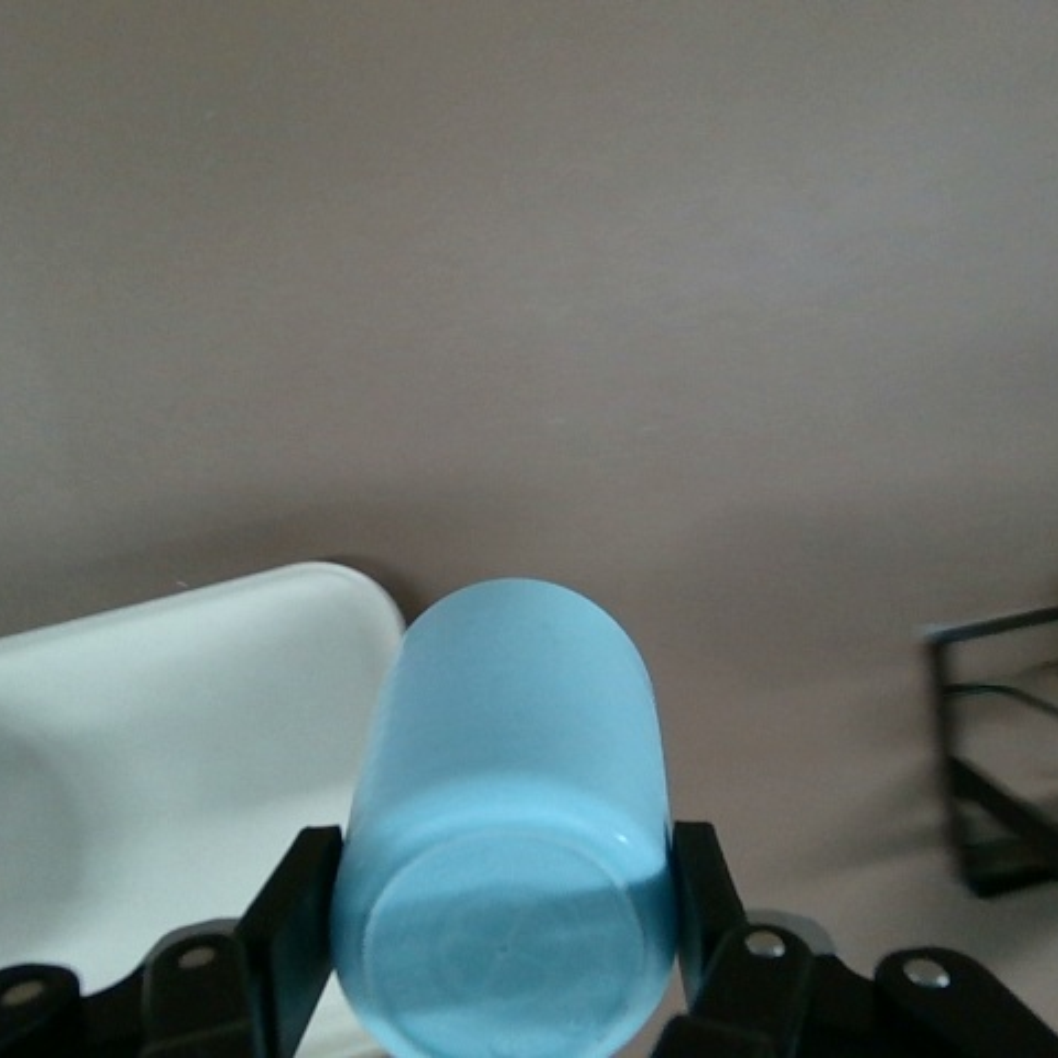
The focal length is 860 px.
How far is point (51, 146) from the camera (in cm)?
31.3
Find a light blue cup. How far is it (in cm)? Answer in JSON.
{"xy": [503, 924], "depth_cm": 12.8}
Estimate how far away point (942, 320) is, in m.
0.362
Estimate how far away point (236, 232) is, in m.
0.325
